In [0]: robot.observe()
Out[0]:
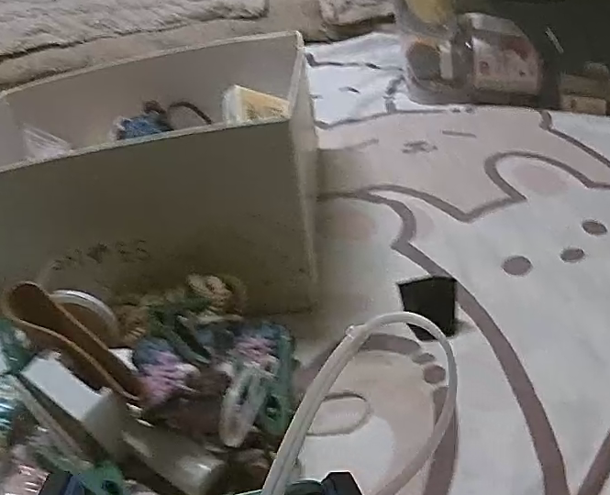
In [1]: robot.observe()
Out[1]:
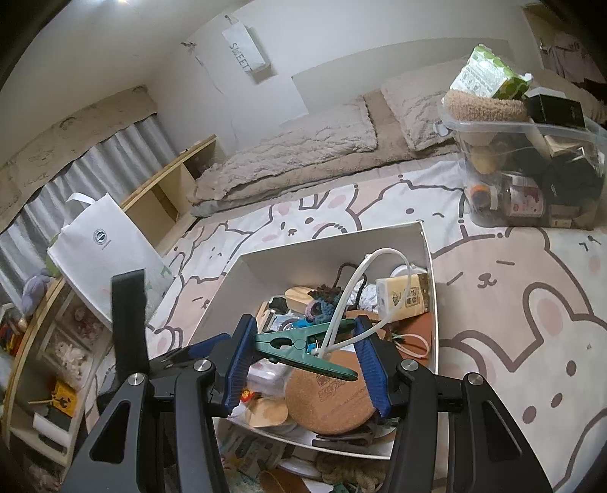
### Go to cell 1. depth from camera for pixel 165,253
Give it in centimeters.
about 87.5cm

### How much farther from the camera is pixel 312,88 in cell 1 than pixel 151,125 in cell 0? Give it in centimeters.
47.3cm

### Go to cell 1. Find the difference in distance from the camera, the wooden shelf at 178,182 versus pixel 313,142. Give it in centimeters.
about 25.1cm

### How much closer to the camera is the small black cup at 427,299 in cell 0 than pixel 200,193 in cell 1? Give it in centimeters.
66.1cm

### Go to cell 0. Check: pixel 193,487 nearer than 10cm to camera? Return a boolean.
false

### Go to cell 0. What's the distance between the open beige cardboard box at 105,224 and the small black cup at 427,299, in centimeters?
about 18.0cm

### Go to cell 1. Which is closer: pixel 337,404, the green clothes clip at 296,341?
the green clothes clip at 296,341

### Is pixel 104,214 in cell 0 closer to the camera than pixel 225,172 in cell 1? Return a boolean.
true

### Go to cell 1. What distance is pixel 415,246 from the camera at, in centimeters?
about 29.3cm

